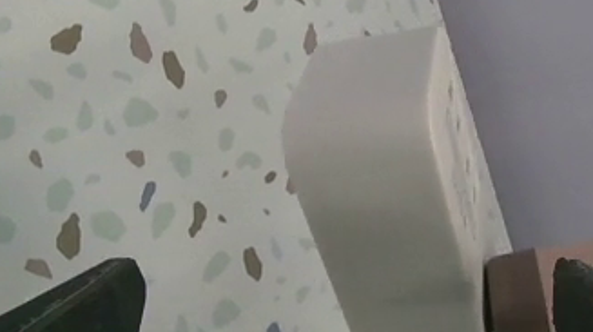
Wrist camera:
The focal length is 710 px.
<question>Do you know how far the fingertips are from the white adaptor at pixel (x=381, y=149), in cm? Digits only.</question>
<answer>2.9</answer>
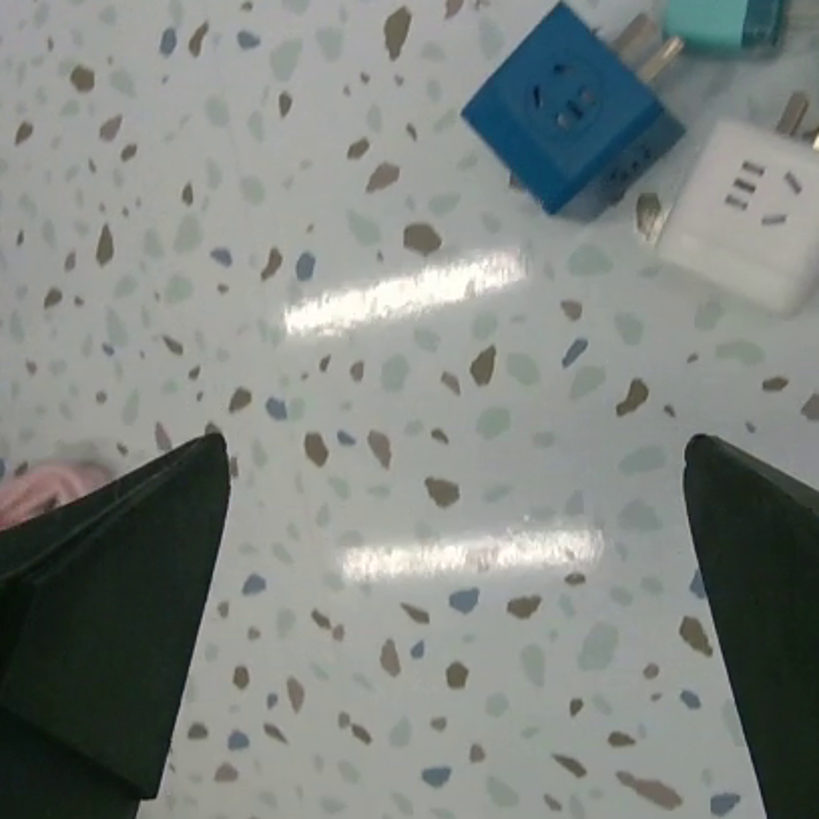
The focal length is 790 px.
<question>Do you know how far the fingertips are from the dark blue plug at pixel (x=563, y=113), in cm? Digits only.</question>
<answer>18.9</answer>
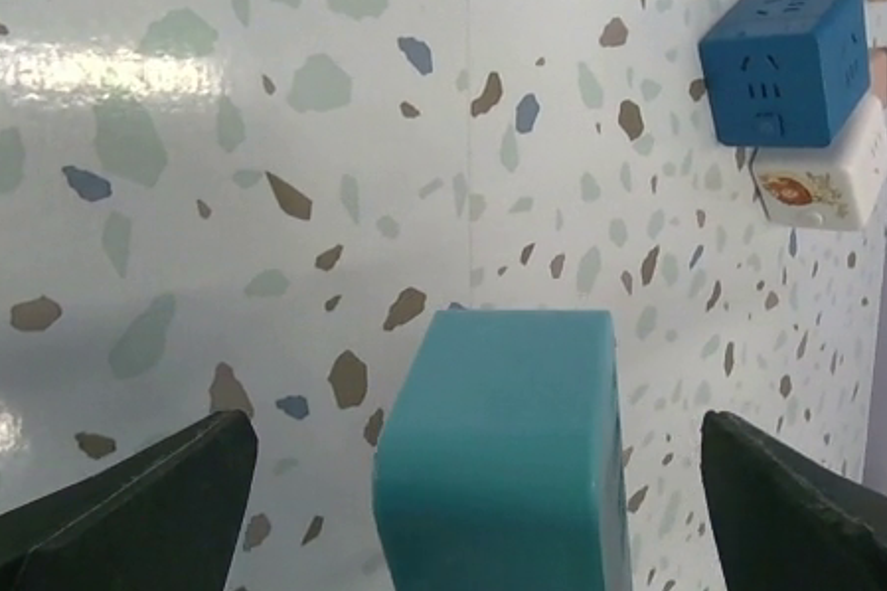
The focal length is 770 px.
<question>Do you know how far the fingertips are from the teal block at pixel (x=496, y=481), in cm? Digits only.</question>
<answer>4.8</answer>
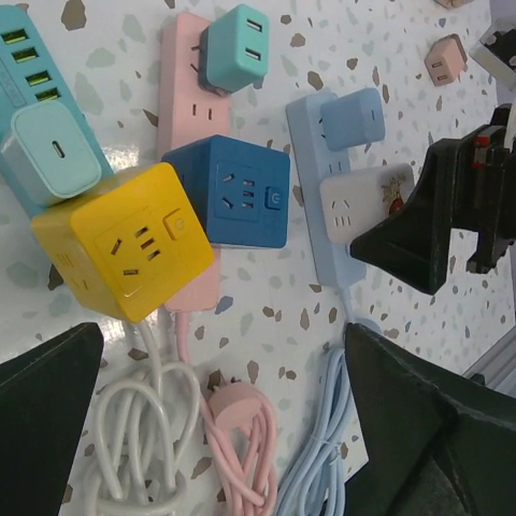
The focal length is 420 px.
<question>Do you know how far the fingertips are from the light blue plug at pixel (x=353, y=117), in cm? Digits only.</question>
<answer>25.3</answer>
